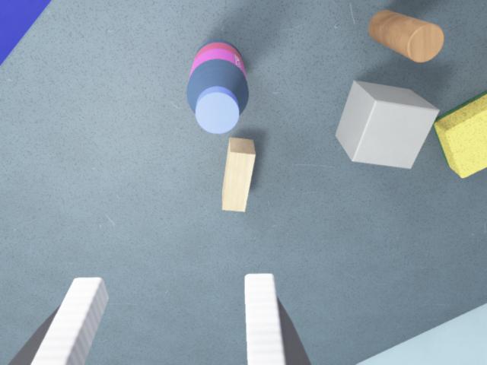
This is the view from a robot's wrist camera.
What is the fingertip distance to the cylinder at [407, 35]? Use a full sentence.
The gap from the gripper tips to the cylinder at [407, 35] is around 25.7 centimetres.
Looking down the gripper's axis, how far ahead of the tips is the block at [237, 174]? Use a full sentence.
Ignoring sideways offset, the block at [237, 174] is ahead of the fingertips along the gripper's pointing direction by 24.0 centimetres.
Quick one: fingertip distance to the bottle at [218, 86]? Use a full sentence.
The gap between the jaw tips and the bottle at [218, 86] is about 16.2 centimetres.
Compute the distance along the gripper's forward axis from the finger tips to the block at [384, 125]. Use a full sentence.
Along the tool axis, the block at [384, 125] sits beyond the tool tip by 21.5 centimetres.
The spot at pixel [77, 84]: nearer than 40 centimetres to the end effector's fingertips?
Yes.
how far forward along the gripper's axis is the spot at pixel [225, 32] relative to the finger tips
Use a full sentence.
The forward offset of the spot at pixel [225, 32] from the gripper's fingertips along the approach axis is 27.3 centimetres.
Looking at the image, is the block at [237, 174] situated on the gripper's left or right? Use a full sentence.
Relative to the gripper, the block at [237, 174] is on the right.
